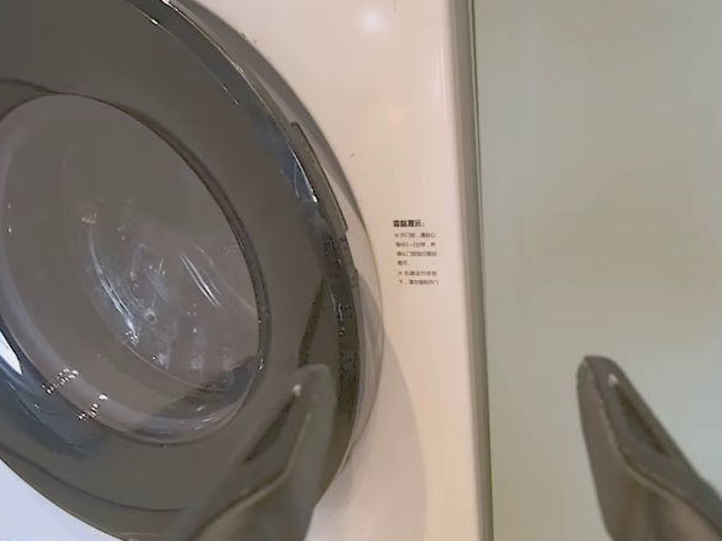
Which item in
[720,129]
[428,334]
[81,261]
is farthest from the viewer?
[81,261]

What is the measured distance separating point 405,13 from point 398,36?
13mm

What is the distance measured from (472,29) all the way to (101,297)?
40.4 centimetres

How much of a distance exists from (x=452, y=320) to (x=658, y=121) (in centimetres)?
18.5

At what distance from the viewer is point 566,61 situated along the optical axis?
33.0 centimetres

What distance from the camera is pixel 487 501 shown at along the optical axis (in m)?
0.466

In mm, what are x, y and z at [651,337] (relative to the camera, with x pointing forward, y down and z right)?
(363, 44, 189)

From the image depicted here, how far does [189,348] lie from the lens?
1.781 feet

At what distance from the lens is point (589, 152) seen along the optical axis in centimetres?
34.1

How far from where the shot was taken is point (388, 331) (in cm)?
43.3

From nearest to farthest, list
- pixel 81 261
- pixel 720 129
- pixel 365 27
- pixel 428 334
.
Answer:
pixel 720 129 < pixel 365 27 < pixel 428 334 < pixel 81 261

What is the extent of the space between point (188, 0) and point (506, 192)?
23.8 centimetres

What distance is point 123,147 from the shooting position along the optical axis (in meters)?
0.491

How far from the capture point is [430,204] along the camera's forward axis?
1.274 feet

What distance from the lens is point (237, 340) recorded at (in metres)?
0.509

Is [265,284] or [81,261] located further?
[81,261]

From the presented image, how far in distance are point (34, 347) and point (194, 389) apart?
167 millimetres

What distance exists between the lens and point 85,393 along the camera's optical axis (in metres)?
0.603

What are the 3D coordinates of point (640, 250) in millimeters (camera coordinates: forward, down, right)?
(348, -13, 172)

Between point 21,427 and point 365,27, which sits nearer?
point 365,27

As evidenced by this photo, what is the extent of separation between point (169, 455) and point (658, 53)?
0.502m

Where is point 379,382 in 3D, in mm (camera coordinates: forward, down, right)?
(455, 87, 14)

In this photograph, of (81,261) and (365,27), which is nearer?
(365,27)
